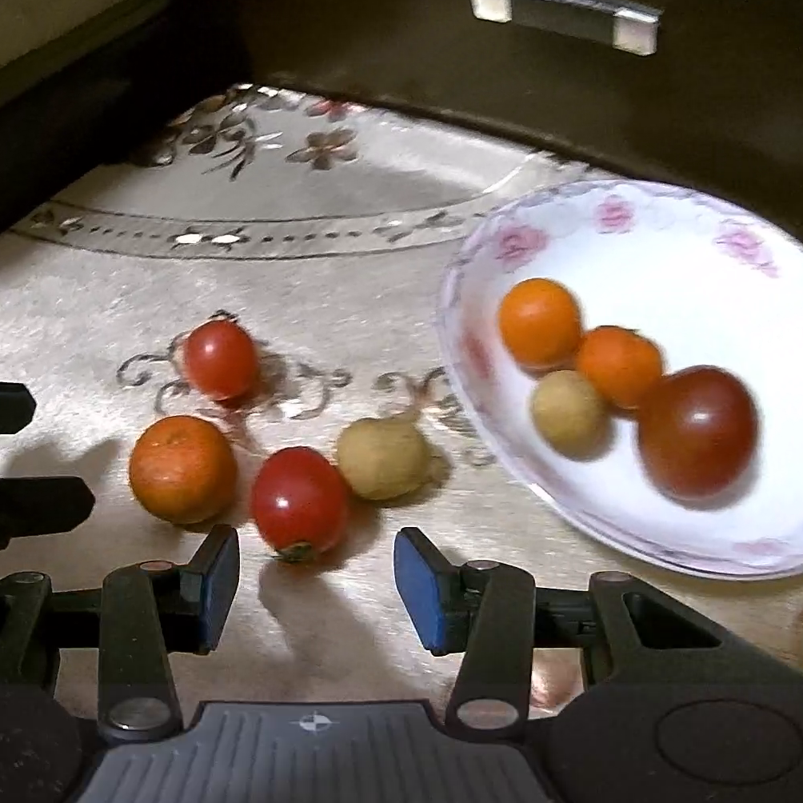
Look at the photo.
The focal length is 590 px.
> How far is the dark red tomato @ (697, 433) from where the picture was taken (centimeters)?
14.2 cm
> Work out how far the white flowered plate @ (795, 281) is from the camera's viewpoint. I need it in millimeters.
185 mm
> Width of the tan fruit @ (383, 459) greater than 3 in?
No
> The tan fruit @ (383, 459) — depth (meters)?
0.174 m
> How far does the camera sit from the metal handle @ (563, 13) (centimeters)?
21.0 cm
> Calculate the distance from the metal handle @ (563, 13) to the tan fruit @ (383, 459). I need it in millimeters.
215 mm
